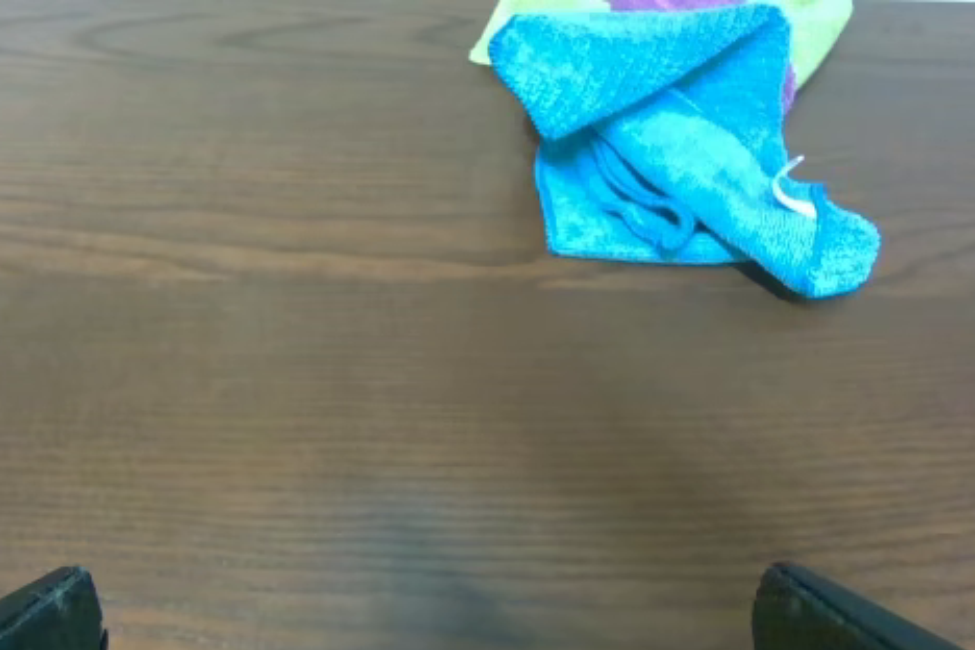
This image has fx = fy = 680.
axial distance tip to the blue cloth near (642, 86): 28 centimetres
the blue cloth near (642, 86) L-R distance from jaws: Right 11 centimetres
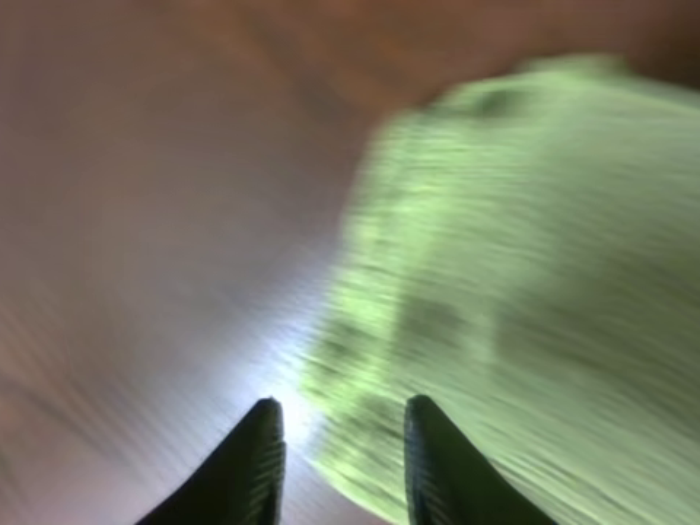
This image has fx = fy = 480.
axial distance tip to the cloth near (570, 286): 5 centimetres
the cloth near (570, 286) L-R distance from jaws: Right 7 centimetres
